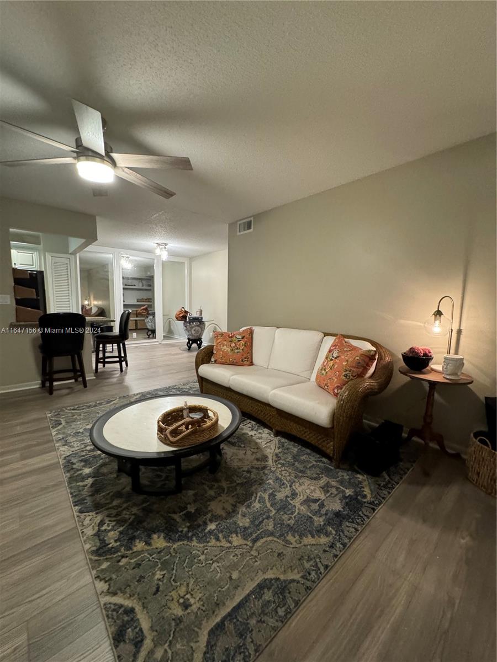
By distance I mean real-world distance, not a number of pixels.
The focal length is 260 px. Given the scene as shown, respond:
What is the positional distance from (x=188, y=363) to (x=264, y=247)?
2694mm

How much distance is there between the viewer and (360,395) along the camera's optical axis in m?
1.88

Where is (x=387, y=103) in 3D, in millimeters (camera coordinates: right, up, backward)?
(865, 1419, -1612)

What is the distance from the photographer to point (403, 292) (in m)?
2.38

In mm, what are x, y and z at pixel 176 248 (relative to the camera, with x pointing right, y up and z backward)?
(-1769, 2026, -6352)

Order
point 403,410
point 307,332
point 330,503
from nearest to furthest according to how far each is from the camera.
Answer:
point 330,503 < point 403,410 < point 307,332

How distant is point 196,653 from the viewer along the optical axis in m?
0.90

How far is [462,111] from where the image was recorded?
1.67 meters

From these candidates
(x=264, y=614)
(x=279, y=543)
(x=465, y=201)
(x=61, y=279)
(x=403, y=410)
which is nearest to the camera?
(x=264, y=614)

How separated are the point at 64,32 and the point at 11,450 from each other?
107 inches

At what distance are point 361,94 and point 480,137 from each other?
1122 mm

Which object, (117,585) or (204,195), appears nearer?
(117,585)

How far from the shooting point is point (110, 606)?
40.9 inches

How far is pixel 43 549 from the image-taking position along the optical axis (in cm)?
128

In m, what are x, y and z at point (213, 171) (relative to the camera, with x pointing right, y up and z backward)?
(-0.34, 1.56, -2.53)

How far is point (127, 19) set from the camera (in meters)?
1.15

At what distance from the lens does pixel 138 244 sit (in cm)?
602

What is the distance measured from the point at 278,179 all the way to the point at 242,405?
2.37 m

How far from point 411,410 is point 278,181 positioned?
8.59ft

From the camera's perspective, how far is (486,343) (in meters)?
1.96

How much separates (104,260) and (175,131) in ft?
18.7

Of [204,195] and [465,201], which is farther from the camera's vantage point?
[204,195]
